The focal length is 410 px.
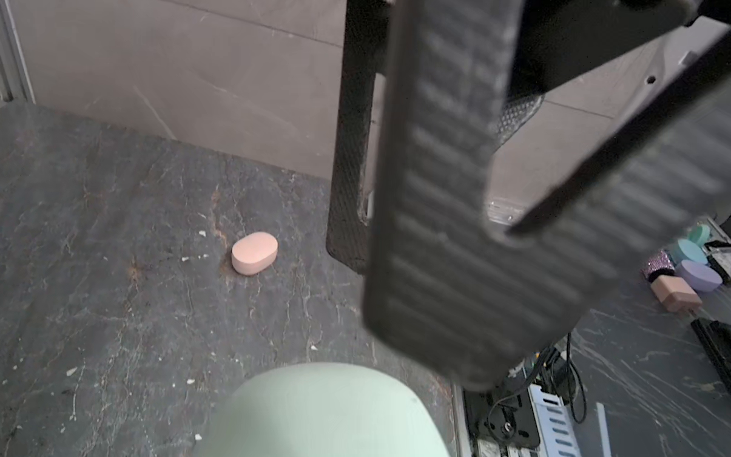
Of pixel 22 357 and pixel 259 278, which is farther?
pixel 259 278

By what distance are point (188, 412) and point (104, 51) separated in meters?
0.567

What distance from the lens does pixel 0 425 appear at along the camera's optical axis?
0.300 metres

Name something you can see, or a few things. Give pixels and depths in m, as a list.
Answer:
- peach case [253, 253]: 0.475 m

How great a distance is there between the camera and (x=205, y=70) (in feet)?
2.080

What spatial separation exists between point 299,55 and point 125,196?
0.315m

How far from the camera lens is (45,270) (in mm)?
410

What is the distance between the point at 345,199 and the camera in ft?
0.415

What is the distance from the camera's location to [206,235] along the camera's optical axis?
0.509 m

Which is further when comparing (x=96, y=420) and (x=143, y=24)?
(x=143, y=24)

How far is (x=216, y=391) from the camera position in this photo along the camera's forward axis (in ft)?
1.213

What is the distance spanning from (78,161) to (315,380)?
627 mm

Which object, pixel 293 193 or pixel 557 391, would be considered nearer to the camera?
pixel 557 391

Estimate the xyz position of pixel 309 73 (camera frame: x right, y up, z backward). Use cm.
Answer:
(-9.1, 22.4, -62.8)

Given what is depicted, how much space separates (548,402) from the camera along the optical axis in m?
0.466

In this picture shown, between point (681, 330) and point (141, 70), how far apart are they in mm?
889

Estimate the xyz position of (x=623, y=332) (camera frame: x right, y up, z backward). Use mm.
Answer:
(339, -131, -576)

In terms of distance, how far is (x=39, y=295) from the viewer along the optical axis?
1.270ft
